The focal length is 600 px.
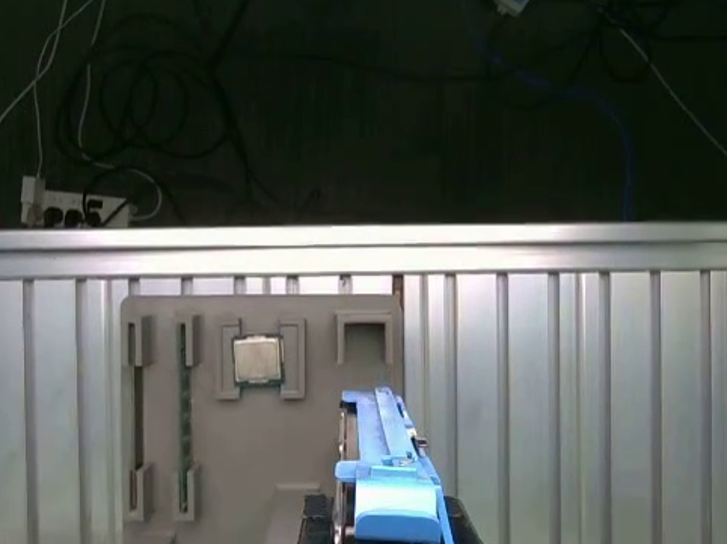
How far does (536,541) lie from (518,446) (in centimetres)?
7.4

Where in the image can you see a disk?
(386,440)

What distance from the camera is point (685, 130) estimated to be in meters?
1.316

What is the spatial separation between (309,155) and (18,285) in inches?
34.82

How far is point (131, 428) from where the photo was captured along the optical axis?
0.424m

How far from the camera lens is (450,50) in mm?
1291

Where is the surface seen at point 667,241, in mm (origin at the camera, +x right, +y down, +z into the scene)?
(233, -23, 459)

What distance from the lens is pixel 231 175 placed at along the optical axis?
126.6 centimetres

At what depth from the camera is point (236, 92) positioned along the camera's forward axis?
1268 mm

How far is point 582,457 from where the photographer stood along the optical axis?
45.2cm

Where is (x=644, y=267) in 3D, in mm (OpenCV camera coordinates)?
(215, -3, 458)

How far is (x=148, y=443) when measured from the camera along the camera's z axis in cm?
43.0

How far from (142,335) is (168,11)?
107.0 centimetres

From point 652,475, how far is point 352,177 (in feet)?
3.054

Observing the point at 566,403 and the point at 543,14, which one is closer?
the point at 566,403

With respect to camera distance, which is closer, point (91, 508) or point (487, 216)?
point (91, 508)

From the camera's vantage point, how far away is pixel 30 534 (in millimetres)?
435

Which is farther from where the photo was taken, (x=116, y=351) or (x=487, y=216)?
(x=487, y=216)
